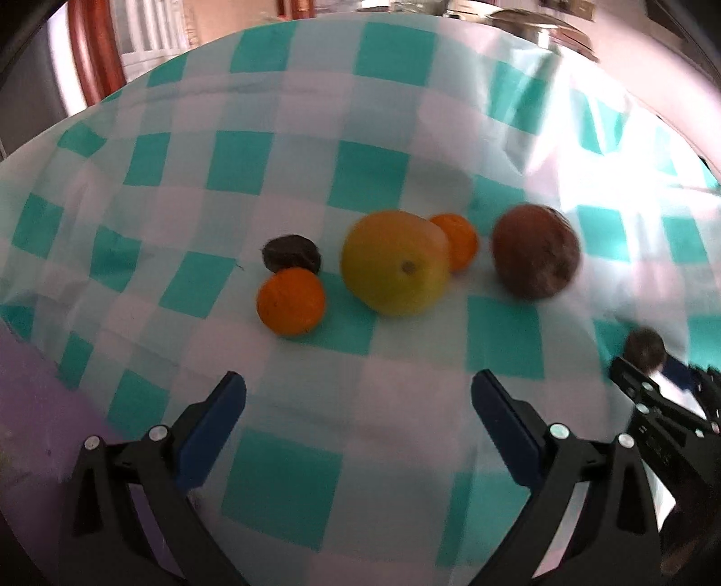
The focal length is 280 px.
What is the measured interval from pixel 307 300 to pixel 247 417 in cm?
6.8

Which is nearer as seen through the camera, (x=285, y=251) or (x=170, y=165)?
(x=285, y=251)

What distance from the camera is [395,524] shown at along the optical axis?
0.304 ft

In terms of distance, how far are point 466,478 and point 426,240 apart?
11.4 cm

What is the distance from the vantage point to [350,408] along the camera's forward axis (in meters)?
0.126

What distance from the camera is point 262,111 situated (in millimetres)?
172

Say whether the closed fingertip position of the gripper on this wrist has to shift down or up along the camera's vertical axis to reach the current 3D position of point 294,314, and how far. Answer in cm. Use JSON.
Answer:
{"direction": "up", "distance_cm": 2.6}

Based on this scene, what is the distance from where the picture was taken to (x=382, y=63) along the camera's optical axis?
150 mm

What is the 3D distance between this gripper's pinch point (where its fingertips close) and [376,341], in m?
0.022

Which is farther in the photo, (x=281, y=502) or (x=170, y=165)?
(x=170, y=165)

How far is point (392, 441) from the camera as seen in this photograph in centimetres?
11.7

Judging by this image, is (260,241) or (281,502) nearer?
(281,502)

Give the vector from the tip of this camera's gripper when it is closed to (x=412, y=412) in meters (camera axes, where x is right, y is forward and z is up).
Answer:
(0.025, -0.006, -0.020)

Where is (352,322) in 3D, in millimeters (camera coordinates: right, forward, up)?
(-4, 154, -13)

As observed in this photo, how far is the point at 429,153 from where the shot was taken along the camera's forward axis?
18.5 centimetres

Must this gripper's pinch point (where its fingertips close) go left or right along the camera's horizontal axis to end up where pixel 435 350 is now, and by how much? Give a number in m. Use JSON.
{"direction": "right", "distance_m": 0.040}

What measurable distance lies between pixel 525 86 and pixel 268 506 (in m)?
0.325

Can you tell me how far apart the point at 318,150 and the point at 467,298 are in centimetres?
15.0

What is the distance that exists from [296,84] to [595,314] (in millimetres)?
281

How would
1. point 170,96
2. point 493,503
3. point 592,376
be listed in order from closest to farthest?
point 493,503 → point 592,376 → point 170,96

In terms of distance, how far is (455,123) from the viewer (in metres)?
0.172

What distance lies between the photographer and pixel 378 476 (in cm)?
10.7

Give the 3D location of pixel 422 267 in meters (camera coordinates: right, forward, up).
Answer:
(0.028, 0.122, 0.014)

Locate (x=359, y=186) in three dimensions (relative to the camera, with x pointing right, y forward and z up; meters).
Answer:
(0.000, 0.196, 0.083)

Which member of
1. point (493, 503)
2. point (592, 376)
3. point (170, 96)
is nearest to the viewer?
point (493, 503)

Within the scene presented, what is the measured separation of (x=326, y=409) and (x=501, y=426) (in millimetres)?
81

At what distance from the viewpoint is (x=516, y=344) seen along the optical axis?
0.142 metres
